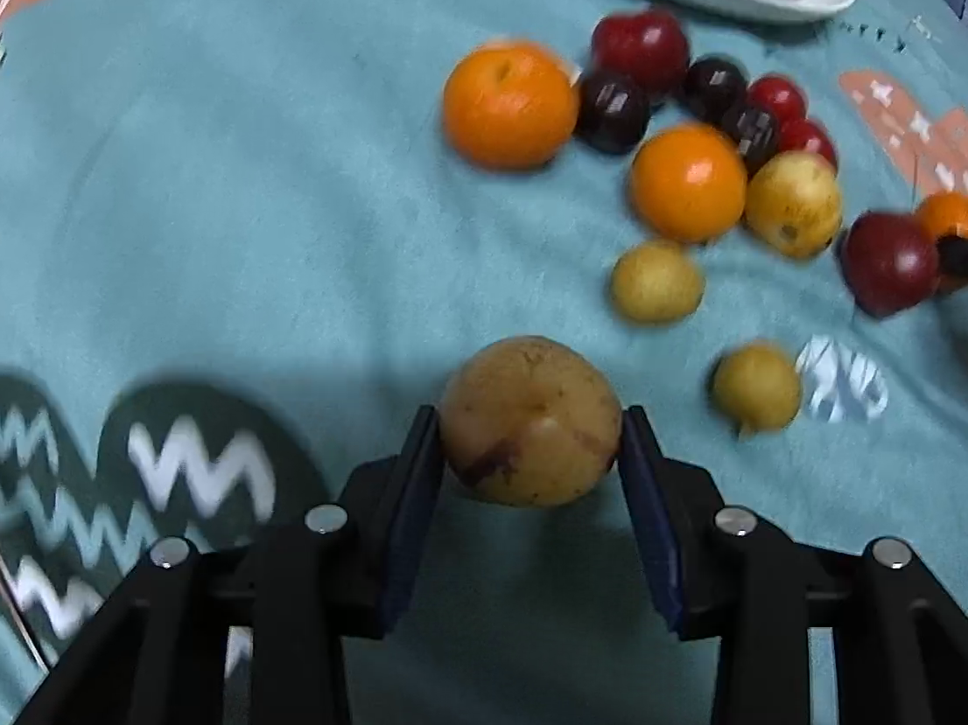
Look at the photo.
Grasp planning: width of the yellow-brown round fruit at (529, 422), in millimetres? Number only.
38

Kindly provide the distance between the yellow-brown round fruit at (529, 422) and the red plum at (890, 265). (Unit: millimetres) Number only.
147

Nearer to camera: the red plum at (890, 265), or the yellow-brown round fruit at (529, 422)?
yellow-brown round fruit

